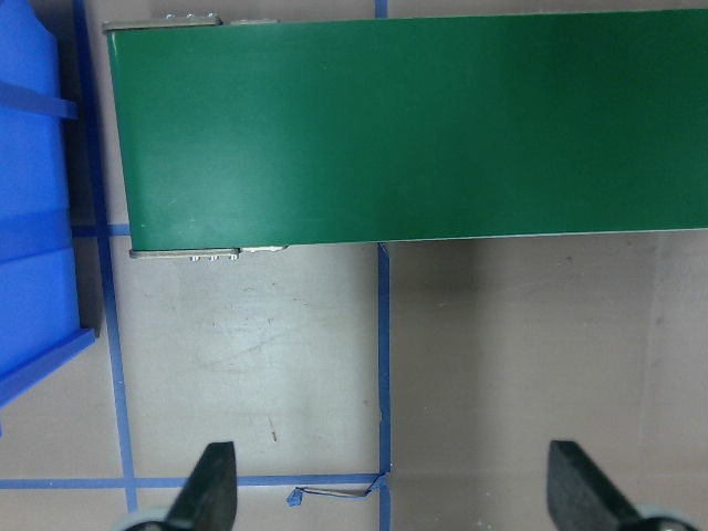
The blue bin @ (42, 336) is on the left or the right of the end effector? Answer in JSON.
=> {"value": "left"}
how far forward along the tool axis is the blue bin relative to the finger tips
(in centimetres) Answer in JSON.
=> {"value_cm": 22.7}
